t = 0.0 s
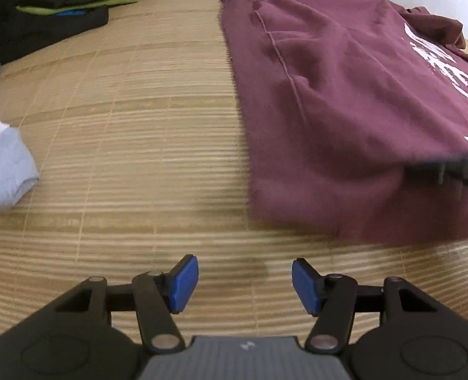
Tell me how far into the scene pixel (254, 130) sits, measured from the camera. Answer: About 229 millimeters
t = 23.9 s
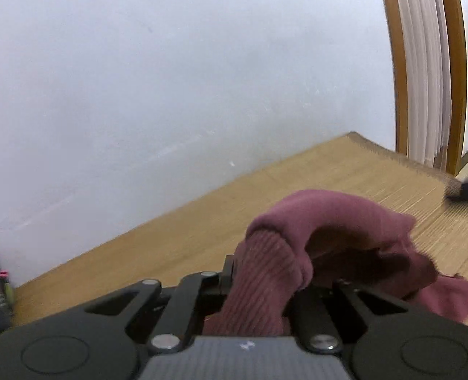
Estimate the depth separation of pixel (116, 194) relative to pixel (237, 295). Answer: About 553 millimeters
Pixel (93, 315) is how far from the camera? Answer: About 65 millimeters
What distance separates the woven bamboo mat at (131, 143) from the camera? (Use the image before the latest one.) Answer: About 216 millimeters
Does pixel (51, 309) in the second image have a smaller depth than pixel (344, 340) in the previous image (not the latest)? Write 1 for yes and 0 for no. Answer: 0
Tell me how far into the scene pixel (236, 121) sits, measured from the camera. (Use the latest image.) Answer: About 698 millimeters
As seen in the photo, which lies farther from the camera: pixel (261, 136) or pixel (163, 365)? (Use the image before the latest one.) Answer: Pixel (261, 136)
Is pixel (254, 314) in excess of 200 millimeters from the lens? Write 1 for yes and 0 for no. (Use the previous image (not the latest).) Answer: 0
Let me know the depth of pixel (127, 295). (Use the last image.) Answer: About 81 millimeters
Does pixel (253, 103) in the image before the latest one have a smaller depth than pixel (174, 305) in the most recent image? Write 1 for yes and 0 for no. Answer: 0
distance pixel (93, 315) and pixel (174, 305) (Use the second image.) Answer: About 25 millimeters
